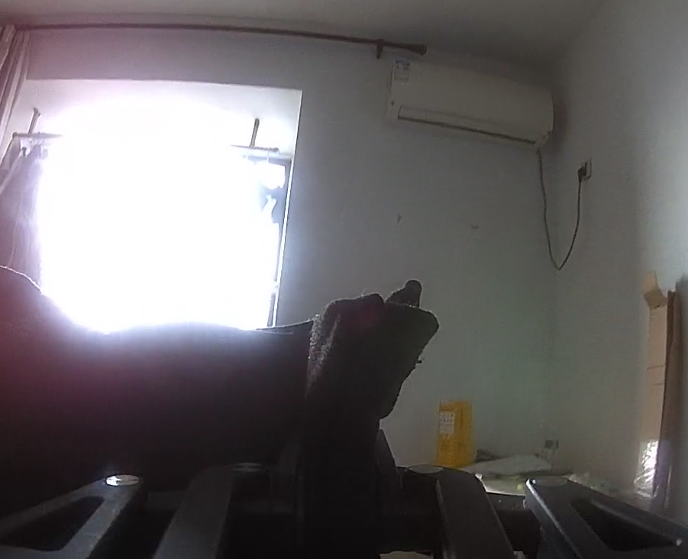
<question>Tell me if the spot at pixel (334, 243) is beyond 1.3 m from the camera. Yes or no?</question>
<answer>yes</answer>
<question>depth from camera for the spot at pixel (285, 83)
Tell me briefly.</question>
<answer>That's 2.51 m.</answer>
<question>How far into the scene is the spot at pixel (212, 60), counting from the camera? Tell me briefly.</question>
<answer>2.50 m.</answer>
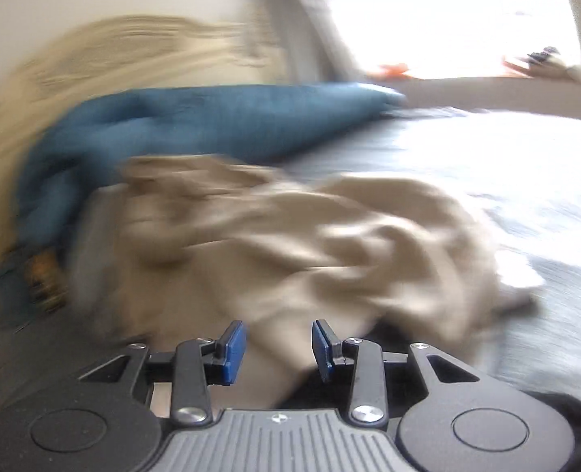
<question>Tell me if the spot at pixel (332, 199) is beyond 0.3 m from the camera. Yes or no?</question>
<answer>yes</answer>
<question>depth from camera for the spot at pixel (41, 287)
Tell me briefly.</question>
<answer>That's 0.52 m.</answer>
<question>How far into the scene is the spot at pixel (189, 277), counting from the camera? Tell me briefly.</question>
<answer>0.33 m.</answer>
